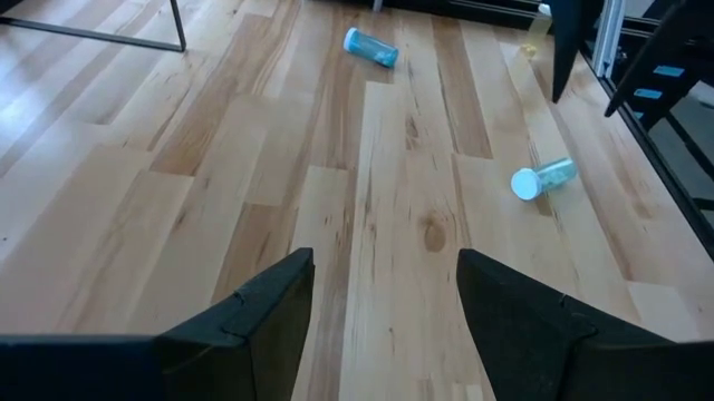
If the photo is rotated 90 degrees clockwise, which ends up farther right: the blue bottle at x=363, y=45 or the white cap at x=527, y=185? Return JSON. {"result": "the blue bottle"}
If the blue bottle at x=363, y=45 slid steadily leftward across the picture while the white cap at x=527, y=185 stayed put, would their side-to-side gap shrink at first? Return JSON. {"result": "no"}
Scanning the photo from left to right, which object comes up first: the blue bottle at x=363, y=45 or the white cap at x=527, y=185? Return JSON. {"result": "the blue bottle"}
